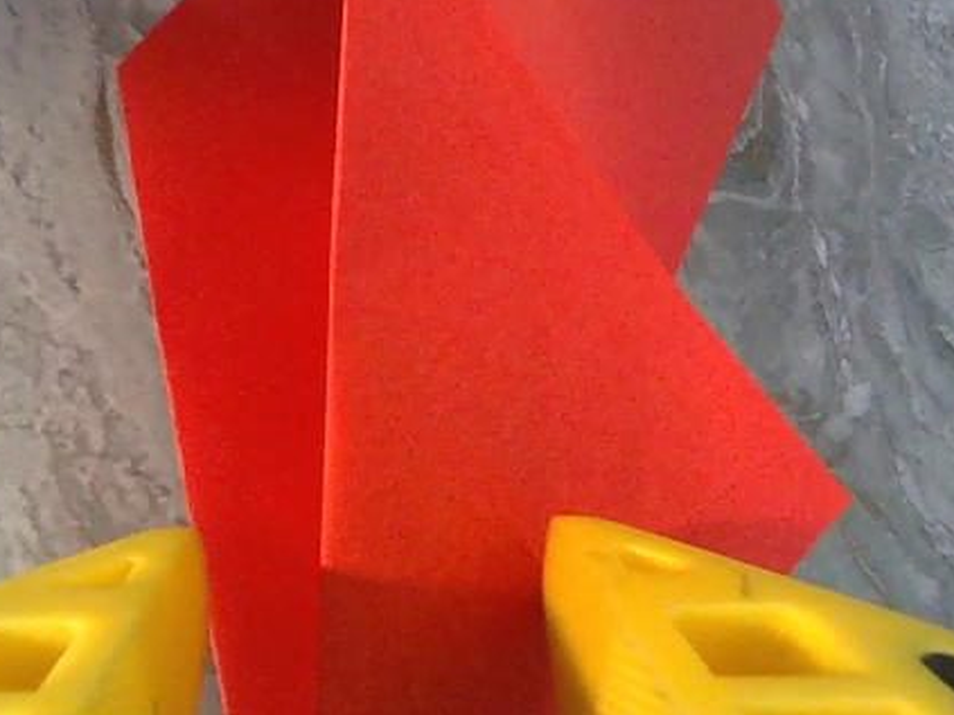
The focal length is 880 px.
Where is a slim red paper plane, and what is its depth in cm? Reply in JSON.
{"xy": [434, 125], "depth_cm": 9.9}
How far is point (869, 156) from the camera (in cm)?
20.1
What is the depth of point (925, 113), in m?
0.21
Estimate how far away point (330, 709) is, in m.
0.09
